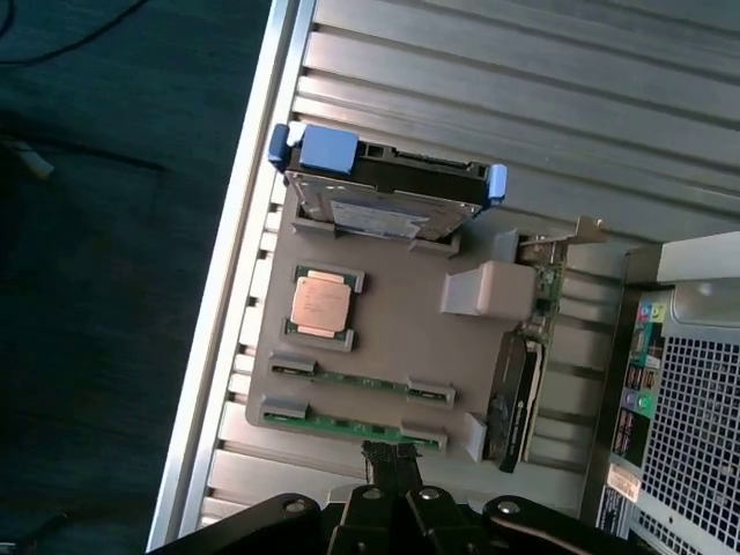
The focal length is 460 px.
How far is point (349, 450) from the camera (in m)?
0.373
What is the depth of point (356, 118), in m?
0.388
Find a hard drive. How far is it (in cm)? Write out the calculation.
Location: (374, 190)
Edge pixels: (275, 166), (482, 210)
Apparent span = √((482 − 275)² + (210 − 166)²) = 212 px
True span ≈ 10.9 cm
Depth = focal length × true span ÷ apparent span = 460 × 10.9 ÷ 212 = 23.7 cm
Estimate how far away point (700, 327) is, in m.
0.298
